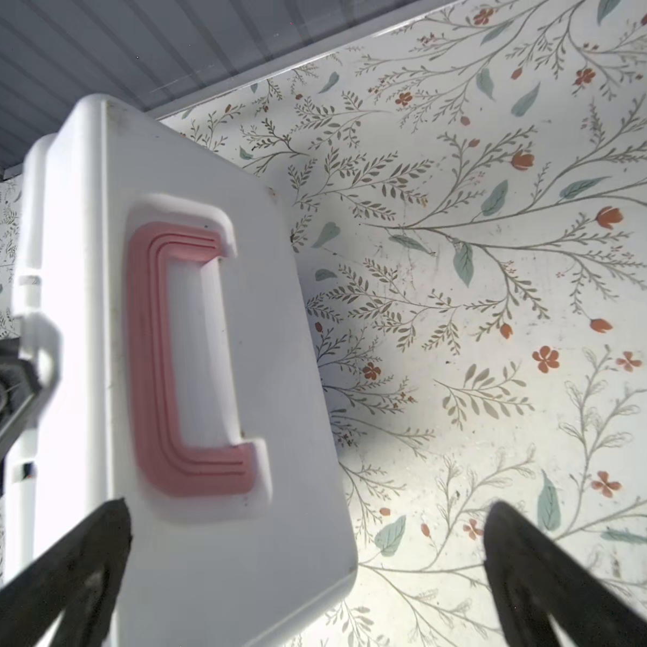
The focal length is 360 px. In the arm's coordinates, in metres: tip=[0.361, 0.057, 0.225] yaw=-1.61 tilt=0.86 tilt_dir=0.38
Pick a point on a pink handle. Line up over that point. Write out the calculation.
Pink handle: pixel (186, 470)
Going straight down, the gripper lands at: (420, 461)
Offset right in the picture ≈ -0.057 m
Offset up in the picture ≈ 0.008 m, after correcting for the viewing angle (in raw pixels, the point is below the landing spot)
Picture right, in the arm's axes = (cos(yaw), sin(yaw)) = (cos(-1.61), sin(-1.61)) = (-0.039, -0.999)
Picture up, in the arm's axes = (-sin(yaw), cos(yaw)) = (0.999, -0.039)
Move = offset right · picture right + offset up · picture up = -0.057 · (-0.039, -0.999) + 0.008 · (0.999, -0.039) = (0.010, 0.057) m
Target = tip + move = (0.361, 0.057) + (0.010, 0.057) = (0.371, 0.114) m
Length of the move = √(0.010² + 0.057²) = 0.058 m
Lined up to begin with (within 0.02 m)? 0.058 ≥ 0.02, so no
